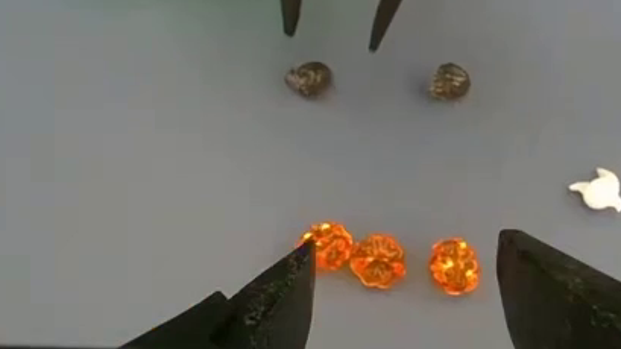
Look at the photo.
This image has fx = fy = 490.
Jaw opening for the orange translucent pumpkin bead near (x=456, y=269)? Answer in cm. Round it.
approx. 2 cm
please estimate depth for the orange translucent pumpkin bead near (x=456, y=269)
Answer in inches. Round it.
approx. 8 in
